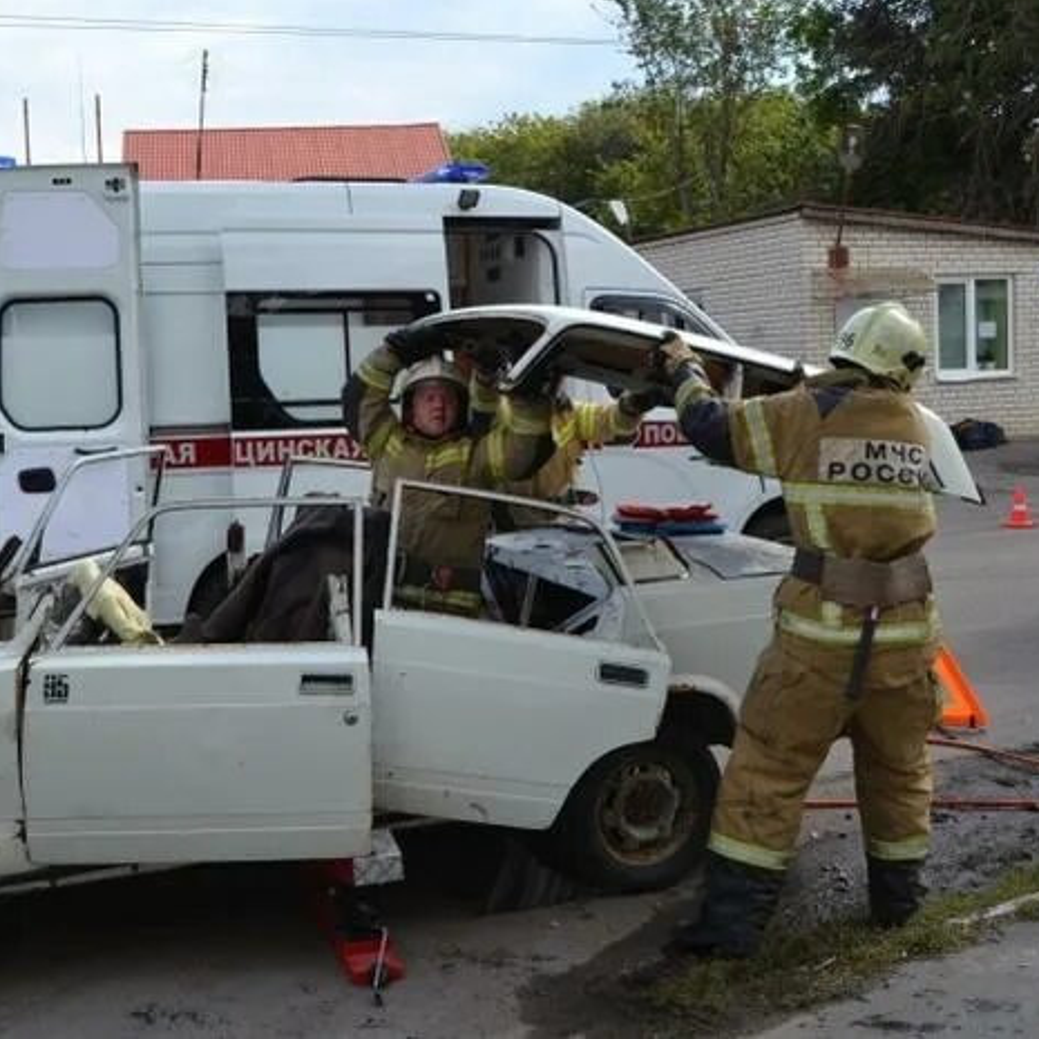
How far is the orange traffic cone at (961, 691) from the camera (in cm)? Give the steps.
Endpoints: (948, 647), (956, 731)
Real size ≈ 38.0 cm
Apparent size = sqrt((956 - 948)^2 + (731 - 647)^2) = 84 px
Focal length ≈ 1560 px
Distance = focal length * real size / apparent size = 1560 * 38.0 / 84 = 705.7 cm
